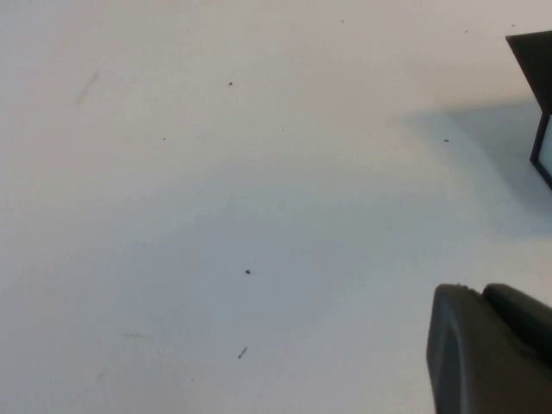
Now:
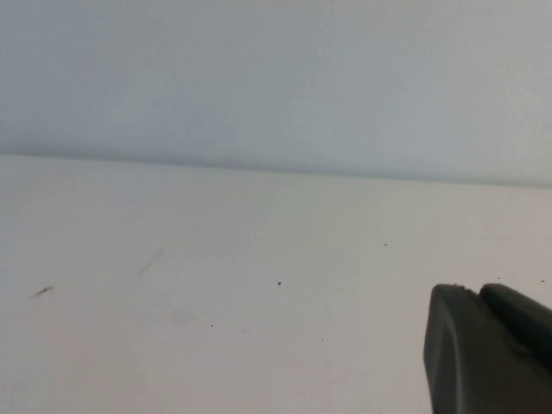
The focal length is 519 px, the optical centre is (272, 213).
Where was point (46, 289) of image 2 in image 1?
out of view
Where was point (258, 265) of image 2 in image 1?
[203, 69]
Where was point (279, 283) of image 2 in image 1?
[229, 83]
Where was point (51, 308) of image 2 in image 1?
out of view
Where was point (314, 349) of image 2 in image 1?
[273, 141]
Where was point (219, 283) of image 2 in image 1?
[164, 95]
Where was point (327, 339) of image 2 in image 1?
[286, 129]
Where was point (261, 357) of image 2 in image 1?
[219, 159]
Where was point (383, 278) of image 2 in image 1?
[340, 56]
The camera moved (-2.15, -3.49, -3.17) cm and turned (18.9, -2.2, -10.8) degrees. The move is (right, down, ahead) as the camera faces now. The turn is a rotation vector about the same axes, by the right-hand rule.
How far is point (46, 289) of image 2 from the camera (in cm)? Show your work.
In image 1: out of view, so can't triangulate
Estimated depth ≈ 55.7 cm
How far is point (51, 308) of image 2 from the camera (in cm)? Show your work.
In image 1: out of view, so can't triangulate
Estimated depth ≈ 52.3 cm
